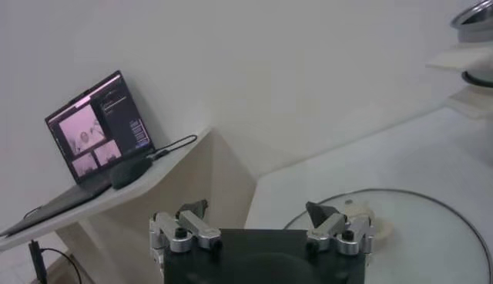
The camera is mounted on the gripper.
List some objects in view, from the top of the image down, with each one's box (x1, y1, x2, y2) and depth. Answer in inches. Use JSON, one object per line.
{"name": "black laptop", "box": [0, 71, 154, 235], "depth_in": 30.3}
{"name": "black cable", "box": [461, 71, 493, 88], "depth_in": 12.6}
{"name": "black cable", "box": [152, 134, 198, 161], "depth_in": 23.7}
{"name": "black computer mouse", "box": [110, 157, 153, 189], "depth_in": 19.4}
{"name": "round glass lid", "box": [285, 189, 491, 284], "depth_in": 12.9}

